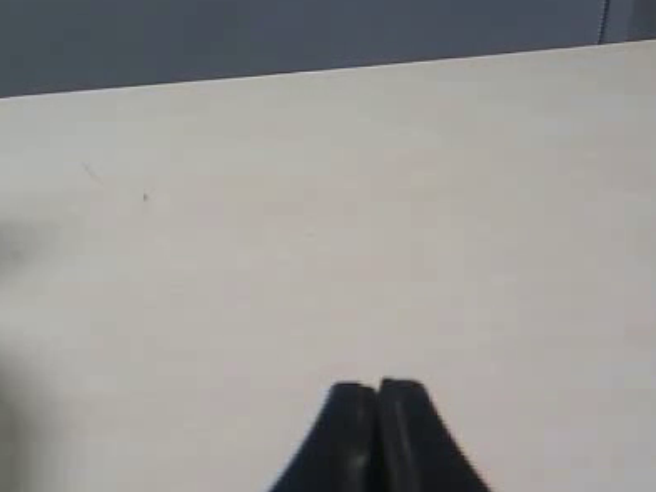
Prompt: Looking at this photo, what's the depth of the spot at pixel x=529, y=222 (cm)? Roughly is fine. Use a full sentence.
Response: Along the camera's viewing axis, the spot at pixel x=529, y=222 is 47cm out.

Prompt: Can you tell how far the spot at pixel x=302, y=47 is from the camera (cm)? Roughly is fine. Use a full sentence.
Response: The depth of the spot at pixel x=302, y=47 is 94cm.

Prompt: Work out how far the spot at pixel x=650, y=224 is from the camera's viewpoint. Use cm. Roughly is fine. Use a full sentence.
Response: Relative to the camera, the spot at pixel x=650, y=224 sits at a depth of 46cm.

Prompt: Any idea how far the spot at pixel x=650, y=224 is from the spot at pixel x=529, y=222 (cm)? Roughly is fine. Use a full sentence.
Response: The direct distance between the spot at pixel x=650, y=224 and the spot at pixel x=529, y=222 works out to 7cm.

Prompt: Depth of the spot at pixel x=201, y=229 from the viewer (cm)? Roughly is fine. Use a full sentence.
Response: Seen from the camera, the spot at pixel x=201, y=229 lies at a depth of 49cm.

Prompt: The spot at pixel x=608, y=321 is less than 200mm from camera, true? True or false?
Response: False.

